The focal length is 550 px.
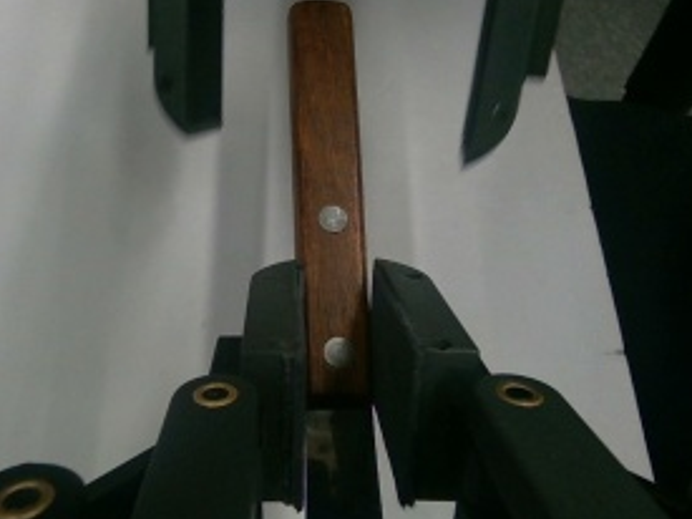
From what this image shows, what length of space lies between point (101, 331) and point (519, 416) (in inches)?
5.27

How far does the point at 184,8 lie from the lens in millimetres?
116

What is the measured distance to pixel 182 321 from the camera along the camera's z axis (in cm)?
16.5

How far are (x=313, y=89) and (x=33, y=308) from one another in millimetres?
115

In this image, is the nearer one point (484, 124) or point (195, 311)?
point (484, 124)

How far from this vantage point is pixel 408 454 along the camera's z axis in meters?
0.08

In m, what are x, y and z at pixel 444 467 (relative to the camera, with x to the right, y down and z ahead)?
(0.013, 0.028, 0.076)

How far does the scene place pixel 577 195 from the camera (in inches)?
7.92

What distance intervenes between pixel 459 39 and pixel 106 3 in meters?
0.14

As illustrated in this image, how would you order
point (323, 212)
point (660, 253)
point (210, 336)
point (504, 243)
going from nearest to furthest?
point (323, 212)
point (210, 336)
point (504, 243)
point (660, 253)

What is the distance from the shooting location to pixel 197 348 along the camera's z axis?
6.37 inches

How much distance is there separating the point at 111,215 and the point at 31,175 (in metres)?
0.04

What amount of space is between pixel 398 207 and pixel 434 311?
0.11m

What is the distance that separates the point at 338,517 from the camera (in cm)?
8.0

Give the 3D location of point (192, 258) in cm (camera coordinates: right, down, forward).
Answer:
(-5.0, 0.0, 17.4)

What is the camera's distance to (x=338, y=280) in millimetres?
95

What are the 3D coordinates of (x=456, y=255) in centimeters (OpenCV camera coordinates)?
(3.6, -0.1, 18.5)

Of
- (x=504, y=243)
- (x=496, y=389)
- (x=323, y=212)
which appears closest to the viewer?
(x=496, y=389)

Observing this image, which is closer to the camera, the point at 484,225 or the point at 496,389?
the point at 496,389

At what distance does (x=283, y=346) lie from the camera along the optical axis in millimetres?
73

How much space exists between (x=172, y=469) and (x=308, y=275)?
0.151ft

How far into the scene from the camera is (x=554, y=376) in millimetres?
173
